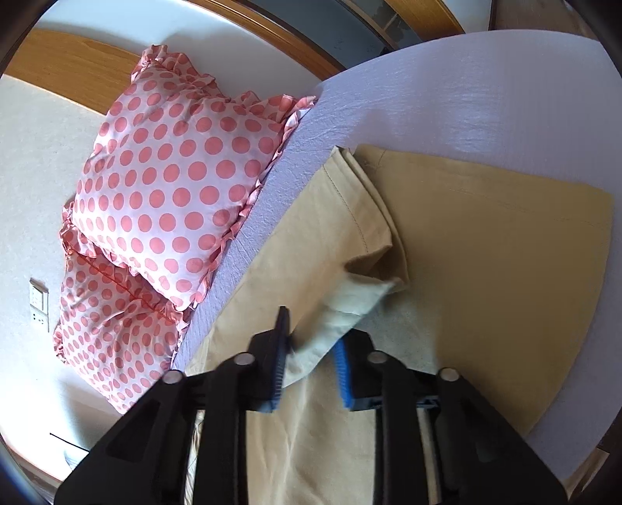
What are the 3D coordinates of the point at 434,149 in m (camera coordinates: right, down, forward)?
(0.076, -0.063, 0.123)

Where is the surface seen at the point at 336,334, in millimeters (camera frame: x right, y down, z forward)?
(11, 34, 95)

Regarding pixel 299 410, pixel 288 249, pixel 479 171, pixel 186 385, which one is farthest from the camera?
pixel 288 249

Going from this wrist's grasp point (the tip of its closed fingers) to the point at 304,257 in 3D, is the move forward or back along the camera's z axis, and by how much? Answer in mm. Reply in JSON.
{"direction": "forward", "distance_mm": 51}

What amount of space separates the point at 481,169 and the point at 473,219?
0.03m

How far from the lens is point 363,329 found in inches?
4.53

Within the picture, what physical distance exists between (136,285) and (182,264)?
0.858 feet

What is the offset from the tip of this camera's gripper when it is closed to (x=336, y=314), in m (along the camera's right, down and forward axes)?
(0.009, -0.012, -0.036)

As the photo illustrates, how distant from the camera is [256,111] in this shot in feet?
1.18

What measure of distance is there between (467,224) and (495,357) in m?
0.06

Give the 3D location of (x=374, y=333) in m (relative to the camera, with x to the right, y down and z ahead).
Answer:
(0.031, 0.040, 0.109)

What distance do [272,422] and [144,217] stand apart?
33.6 cm

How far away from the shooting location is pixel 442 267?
9.5cm

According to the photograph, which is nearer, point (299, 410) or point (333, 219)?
point (299, 410)

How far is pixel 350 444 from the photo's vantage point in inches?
3.43

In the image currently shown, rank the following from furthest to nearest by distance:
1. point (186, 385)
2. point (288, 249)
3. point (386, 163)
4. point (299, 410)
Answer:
point (288, 249)
point (386, 163)
point (299, 410)
point (186, 385)

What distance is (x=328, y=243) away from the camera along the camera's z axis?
16.3 cm

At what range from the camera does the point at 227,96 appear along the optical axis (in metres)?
0.45

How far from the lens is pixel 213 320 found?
0.29 metres

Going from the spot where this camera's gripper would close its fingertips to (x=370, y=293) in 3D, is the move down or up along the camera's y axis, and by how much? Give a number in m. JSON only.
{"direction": "up", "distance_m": 0.021}

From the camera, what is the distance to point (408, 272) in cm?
10.9

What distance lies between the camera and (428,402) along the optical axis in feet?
0.20

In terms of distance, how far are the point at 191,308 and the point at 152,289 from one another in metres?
0.20

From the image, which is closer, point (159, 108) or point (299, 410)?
point (299, 410)

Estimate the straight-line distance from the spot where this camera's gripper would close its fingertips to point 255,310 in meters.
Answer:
0.09

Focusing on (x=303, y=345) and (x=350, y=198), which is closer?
(x=303, y=345)

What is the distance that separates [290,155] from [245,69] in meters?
0.36
